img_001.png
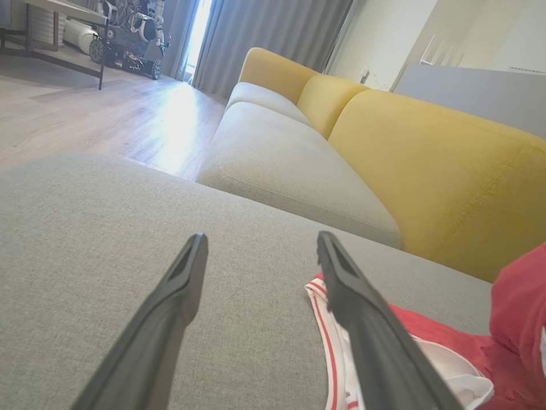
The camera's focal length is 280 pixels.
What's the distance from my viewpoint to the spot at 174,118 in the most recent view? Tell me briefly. Close to 201 centimeters.
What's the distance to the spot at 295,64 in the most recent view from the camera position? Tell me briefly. 270 centimeters from the camera.
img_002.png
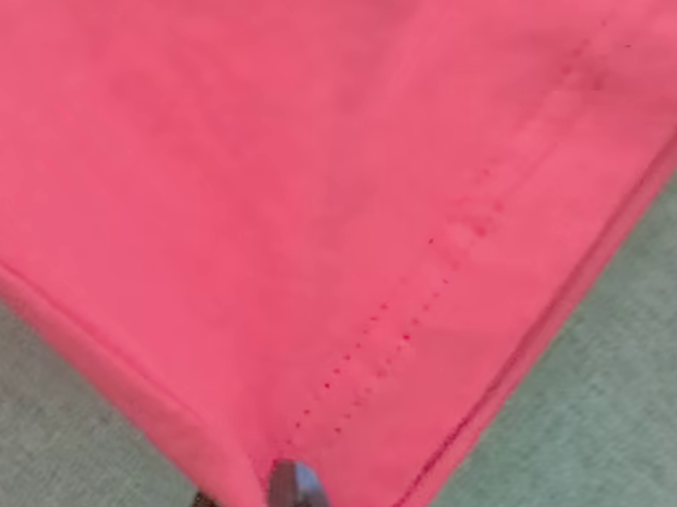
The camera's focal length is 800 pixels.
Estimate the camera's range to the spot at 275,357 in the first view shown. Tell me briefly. Close to 22 centimeters.
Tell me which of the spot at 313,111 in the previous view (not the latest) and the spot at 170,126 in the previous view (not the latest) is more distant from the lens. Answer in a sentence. The spot at 313,111 in the previous view (not the latest) is deeper.
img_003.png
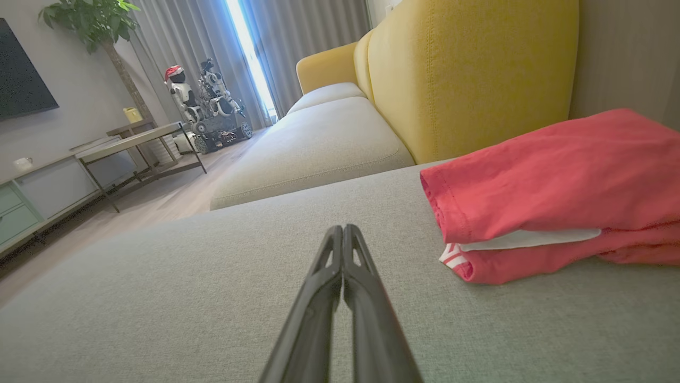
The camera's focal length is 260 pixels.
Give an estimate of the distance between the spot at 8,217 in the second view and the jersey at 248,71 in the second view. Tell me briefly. Close to 5 centimeters.
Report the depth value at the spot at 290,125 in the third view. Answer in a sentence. Its depth is about 111 centimeters.
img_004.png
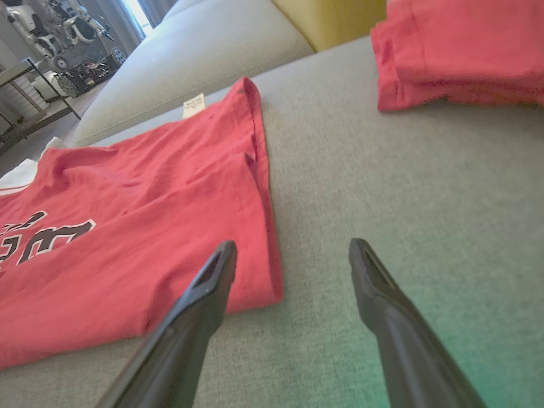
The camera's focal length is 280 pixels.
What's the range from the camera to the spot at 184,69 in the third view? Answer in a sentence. Its depth is about 329 centimeters.
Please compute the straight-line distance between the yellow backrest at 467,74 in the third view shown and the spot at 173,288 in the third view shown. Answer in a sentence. The distance is about 58 centimeters.
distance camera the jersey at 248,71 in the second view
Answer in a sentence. It's about 15 centimeters away.
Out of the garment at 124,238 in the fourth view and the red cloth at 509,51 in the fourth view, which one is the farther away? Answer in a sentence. That would be the garment.
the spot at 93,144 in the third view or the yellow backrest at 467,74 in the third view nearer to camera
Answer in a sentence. The yellow backrest at 467,74 in the third view is closer.
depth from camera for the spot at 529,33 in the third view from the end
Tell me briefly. Depth: 15 centimeters.
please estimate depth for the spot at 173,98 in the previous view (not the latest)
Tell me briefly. Estimated at 323 centimeters.
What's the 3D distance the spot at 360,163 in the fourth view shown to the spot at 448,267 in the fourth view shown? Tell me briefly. 8 centimeters
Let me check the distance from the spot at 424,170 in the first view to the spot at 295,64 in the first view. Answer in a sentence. It comes to 225 centimeters.
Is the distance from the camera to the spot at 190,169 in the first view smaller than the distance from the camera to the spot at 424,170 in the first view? No.
